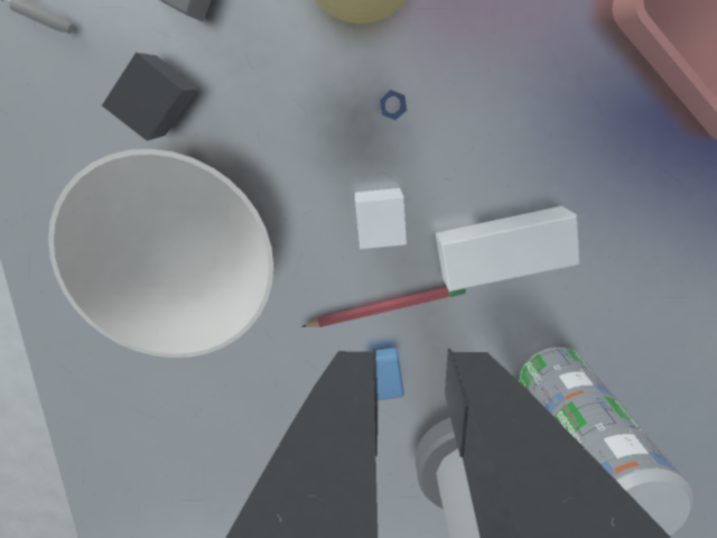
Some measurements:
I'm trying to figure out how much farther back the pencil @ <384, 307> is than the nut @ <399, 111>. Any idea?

My estimate is 4.9 cm.

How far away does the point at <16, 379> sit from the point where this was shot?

That's 139.4 cm.

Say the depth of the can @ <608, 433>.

I'd estimate 28.3 cm.

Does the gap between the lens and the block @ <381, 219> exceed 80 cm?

nope

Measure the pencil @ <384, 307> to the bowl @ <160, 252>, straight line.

The distance is about 16.3 cm.

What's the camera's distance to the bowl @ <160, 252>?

About 34.0 cm from the camera.

